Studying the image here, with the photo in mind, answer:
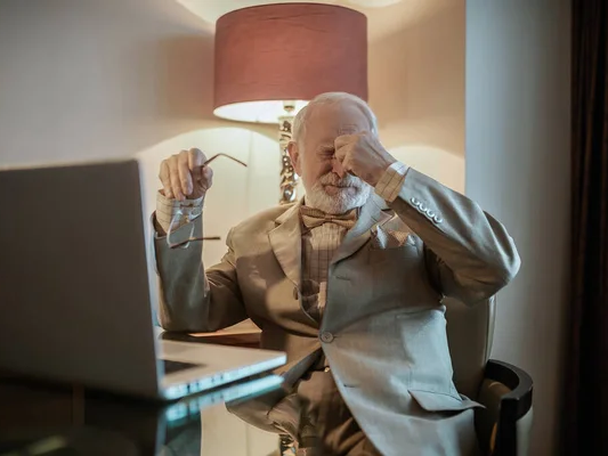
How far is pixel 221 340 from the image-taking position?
1.57m

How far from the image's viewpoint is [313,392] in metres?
1.23

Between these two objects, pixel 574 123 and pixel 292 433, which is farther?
pixel 574 123

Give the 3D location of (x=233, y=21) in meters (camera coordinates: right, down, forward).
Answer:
(-0.17, -0.49, 1.73)

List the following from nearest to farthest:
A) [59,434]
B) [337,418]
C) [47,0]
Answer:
[59,434], [337,418], [47,0]

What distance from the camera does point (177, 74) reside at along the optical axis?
1.92 metres

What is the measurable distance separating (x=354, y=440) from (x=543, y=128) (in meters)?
1.24

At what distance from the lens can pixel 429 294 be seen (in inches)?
52.0

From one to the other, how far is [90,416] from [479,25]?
56.2 inches

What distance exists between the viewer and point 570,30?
208cm

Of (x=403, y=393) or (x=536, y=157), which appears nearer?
(x=403, y=393)

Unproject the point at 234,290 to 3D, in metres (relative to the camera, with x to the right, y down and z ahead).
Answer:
(-0.14, 0.12, 1.46)

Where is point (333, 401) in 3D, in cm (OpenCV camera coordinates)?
(5, 29, 123)

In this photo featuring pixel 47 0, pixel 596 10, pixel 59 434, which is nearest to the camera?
pixel 59 434

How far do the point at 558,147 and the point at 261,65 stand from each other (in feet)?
3.05

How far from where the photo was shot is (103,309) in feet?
2.63

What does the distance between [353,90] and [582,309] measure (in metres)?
0.90

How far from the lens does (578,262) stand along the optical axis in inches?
79.7

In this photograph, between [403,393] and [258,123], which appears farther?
[258,123]

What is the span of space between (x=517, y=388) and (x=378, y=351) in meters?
0.24

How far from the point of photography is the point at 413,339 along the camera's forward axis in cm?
128

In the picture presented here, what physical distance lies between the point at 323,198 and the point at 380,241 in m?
0.14

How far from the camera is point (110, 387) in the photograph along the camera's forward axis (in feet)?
2.81
